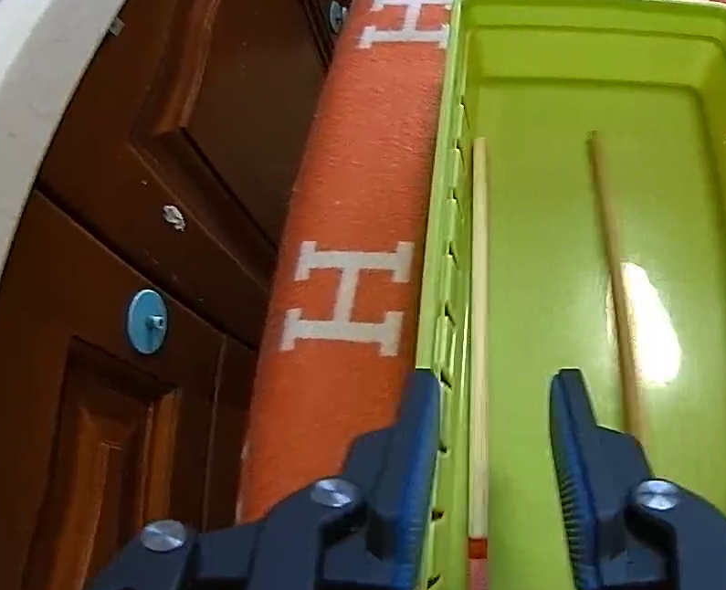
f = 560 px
Can you tell how much farther the camera is from the point at [281, 11] than from the point at [361, 181]?
Answer:
0.236m
Can you tell how much farther the camera is from the point at [233, 447] than from the point at [278, 464]?
Answer:
0.215m
Can you tell how much farther the camera is from the point at [184, 11] than from the point at [510, 572]?
Answer:
0.163m
